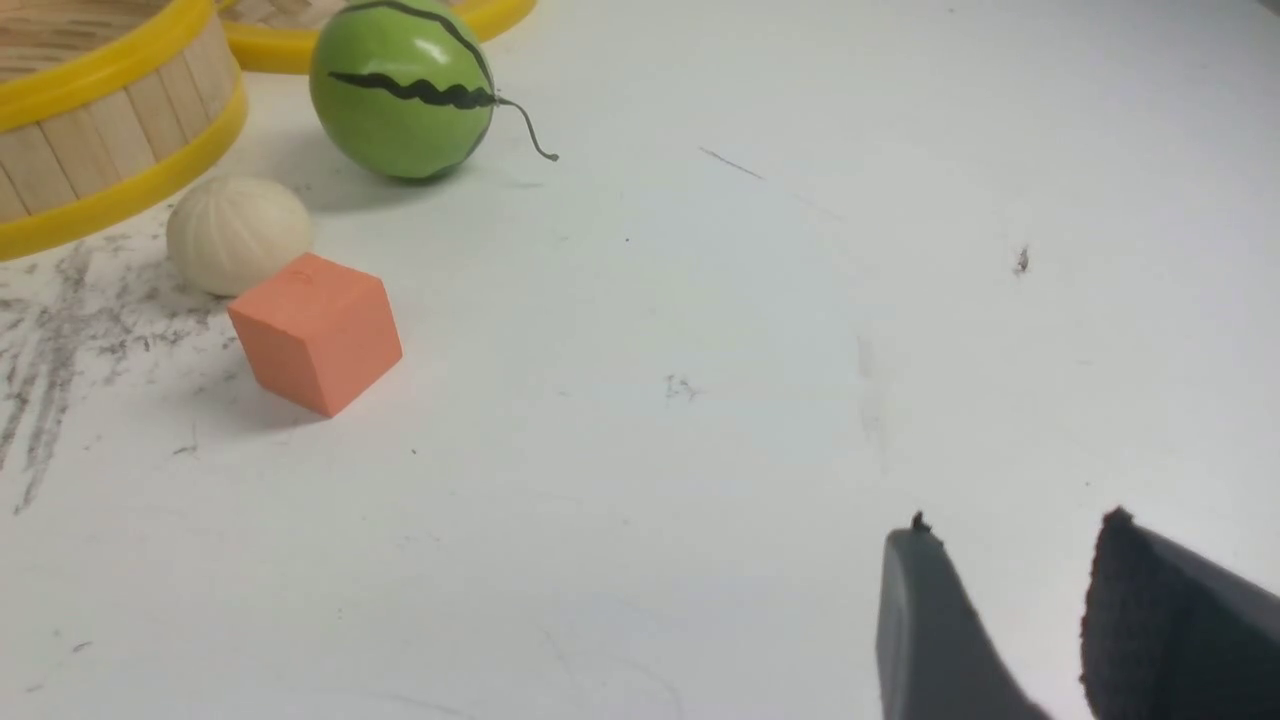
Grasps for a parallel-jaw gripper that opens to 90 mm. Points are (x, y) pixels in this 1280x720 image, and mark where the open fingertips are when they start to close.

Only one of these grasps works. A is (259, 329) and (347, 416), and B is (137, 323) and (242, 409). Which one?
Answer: A

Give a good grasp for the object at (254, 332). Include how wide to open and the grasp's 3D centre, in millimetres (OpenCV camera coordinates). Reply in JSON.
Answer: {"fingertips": [[232, 426], [409, 293]], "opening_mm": 79, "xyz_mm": [-113, -7, 310]}

